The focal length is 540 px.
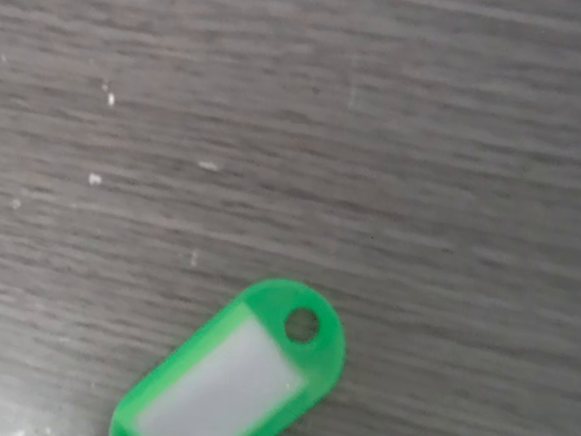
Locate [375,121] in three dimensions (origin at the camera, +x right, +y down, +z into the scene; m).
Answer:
(0.013, -0.016, 0.103)

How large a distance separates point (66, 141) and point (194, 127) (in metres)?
0.025

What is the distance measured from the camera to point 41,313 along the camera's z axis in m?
0.095

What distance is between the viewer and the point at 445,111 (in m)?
0.105

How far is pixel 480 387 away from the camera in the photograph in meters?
0.108

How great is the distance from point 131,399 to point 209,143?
0.048 metres

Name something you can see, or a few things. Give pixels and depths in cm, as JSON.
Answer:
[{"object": "green keys", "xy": [229, 394], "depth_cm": 9.9}]

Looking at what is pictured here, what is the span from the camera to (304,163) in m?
0.102

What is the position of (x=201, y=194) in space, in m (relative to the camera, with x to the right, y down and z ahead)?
(-0.017, -0.004, 0.099)

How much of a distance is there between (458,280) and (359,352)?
2.0cm

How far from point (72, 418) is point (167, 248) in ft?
0.122

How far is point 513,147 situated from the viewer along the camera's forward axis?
4.21 inches

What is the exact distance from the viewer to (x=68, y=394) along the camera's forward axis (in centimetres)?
9.7

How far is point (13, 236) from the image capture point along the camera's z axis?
9.4 centimetres

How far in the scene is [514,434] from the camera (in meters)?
0.109
